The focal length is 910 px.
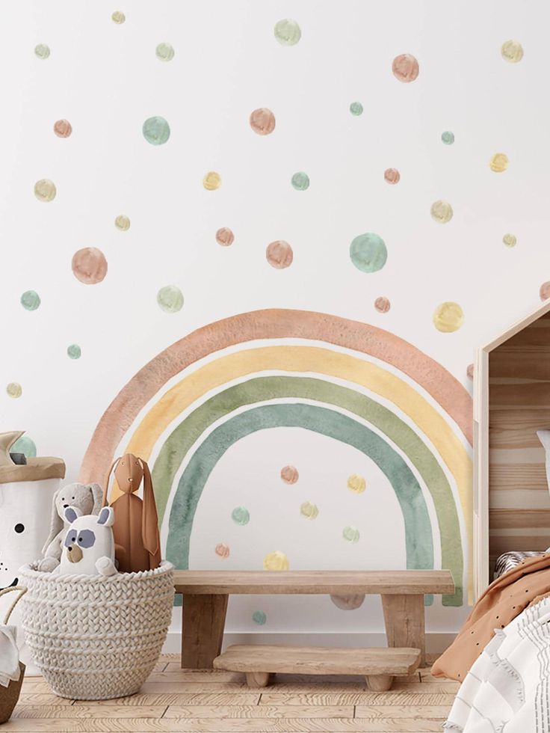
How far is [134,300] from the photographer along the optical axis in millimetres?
2695

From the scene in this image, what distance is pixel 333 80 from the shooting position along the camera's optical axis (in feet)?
8.77

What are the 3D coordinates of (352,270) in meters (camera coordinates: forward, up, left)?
(2.65, 0.28, -0.23)

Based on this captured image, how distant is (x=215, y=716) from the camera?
208 cm

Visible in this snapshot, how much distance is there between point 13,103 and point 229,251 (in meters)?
0.80

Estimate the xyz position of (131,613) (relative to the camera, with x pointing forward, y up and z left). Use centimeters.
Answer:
(215, -59, 34)

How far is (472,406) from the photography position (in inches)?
103

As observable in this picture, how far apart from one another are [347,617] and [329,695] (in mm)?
407

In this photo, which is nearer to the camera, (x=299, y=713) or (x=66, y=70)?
(x=299, y=713)

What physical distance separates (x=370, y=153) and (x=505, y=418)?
0.86m

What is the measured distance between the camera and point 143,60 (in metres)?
2.71

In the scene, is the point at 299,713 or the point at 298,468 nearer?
the point at 299,713

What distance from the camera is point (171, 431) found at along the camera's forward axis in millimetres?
2666

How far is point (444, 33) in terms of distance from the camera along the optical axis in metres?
2.66

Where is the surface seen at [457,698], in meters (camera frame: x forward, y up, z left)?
(1.72, -0.63, -0.35)

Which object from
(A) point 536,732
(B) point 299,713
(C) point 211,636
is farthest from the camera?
(C) point 211,636

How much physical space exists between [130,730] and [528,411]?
4.51 feet

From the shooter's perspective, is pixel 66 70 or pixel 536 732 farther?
pixel 66 70

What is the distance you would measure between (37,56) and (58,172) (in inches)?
14.0

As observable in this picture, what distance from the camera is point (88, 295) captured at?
106 inches

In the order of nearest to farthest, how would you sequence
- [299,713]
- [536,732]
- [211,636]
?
[536,732] → [299,713] → [211,636]

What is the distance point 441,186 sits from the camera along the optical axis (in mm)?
2654

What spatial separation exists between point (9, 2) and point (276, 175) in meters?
0.97
